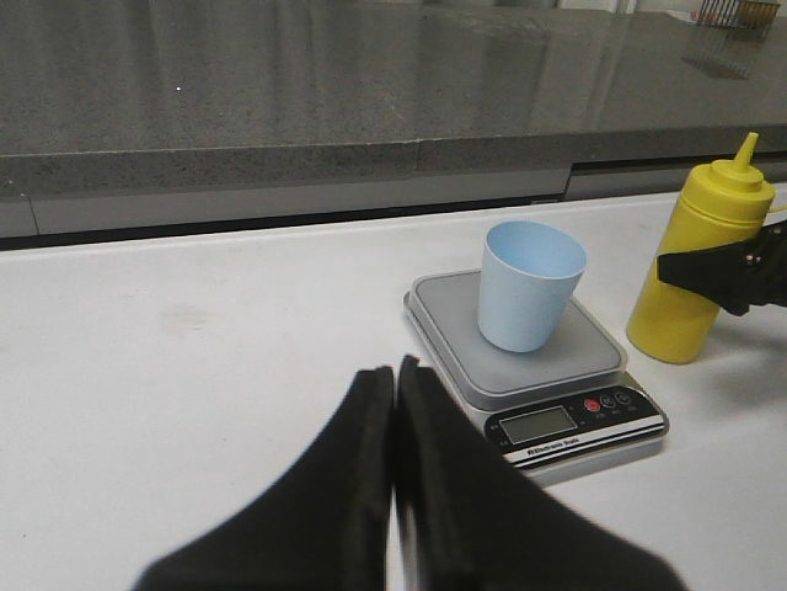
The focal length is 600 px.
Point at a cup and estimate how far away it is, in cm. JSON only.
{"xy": [523, 302], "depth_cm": 43.0}
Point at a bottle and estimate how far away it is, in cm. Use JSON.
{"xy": [722, 206], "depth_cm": 45.0}
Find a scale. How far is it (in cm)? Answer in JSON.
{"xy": [561, 406], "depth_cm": 45.2}
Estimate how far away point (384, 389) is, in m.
0.11
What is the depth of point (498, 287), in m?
0.43
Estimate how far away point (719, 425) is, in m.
0.48
